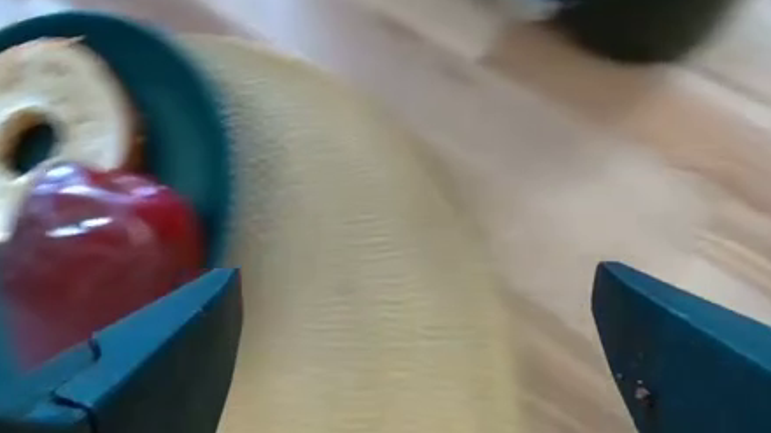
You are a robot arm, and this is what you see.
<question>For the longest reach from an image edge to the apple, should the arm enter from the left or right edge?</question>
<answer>right</answer>
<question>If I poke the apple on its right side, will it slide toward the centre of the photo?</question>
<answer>no</answer>
